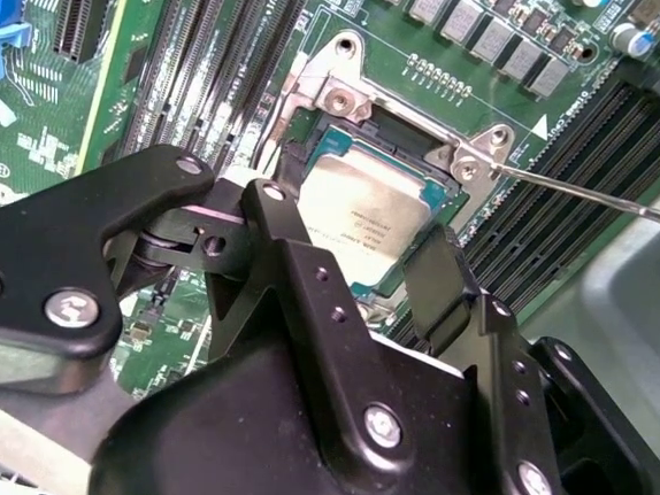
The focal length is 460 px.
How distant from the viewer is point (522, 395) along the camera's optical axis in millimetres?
88

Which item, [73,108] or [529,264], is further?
[529,264]

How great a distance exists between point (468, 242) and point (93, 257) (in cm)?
12.9

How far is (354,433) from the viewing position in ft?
0.199

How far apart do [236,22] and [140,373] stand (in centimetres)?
15.9

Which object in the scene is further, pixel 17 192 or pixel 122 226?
pixel 17 192

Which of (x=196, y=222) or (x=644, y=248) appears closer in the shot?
(x=196, y=222)

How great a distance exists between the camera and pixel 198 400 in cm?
6.0

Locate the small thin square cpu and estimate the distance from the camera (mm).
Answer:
(374, 223), 152 mm

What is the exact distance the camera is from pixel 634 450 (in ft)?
0.301

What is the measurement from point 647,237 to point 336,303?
0.454 feet

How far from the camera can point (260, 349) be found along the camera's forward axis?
0.242 feet

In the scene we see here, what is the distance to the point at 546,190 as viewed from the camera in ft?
0.503

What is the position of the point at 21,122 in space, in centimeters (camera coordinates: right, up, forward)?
(-9.7, 3.9, 13.9)

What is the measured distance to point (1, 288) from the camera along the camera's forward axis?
0.059 meters

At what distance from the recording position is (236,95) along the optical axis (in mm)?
134

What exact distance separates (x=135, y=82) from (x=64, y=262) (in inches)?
3.02

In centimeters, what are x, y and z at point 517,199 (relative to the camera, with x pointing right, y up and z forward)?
(6.3, 1.6, 15.2)
